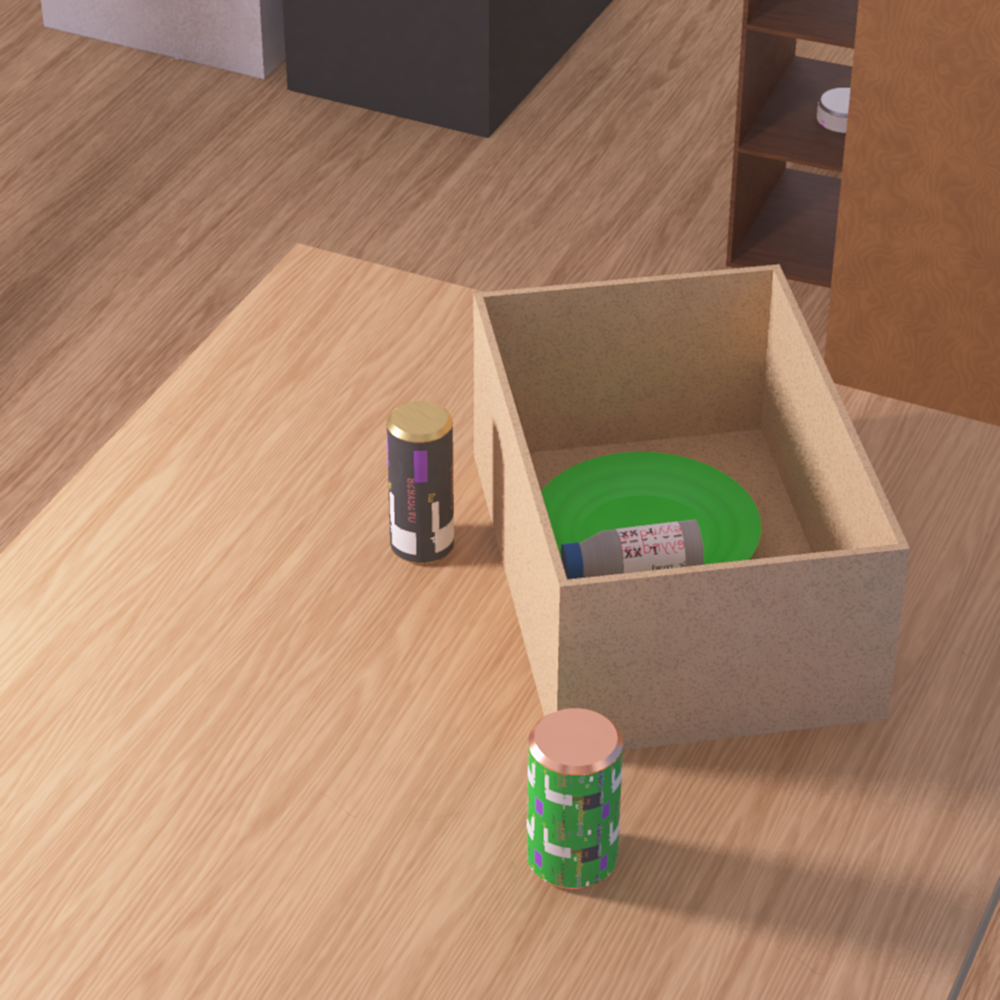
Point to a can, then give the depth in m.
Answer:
(574, 798), 1.838 m

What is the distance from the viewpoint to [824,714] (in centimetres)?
202.5

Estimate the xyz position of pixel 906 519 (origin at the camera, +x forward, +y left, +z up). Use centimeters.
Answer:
(223.2, -34.2, -1.6)

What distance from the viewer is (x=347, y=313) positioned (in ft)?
8.098

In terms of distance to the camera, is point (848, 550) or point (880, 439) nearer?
point (848, 550)

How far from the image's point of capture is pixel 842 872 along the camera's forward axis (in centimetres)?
191.3

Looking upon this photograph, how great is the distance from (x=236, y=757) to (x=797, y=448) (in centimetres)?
54.3

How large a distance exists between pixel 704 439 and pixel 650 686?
394mm

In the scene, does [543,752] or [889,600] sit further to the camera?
[889,600]

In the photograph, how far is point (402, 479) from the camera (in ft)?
6.981

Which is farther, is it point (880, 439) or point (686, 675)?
point (880, 439)

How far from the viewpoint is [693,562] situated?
212.3 cm

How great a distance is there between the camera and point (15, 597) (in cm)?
214.9

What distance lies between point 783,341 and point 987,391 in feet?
4.789

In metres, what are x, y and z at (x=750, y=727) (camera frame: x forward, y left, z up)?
(2.020, -0.191, -0.173)

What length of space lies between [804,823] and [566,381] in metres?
0.485

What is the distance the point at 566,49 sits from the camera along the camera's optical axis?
15.013ft

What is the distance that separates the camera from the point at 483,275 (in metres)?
4.042
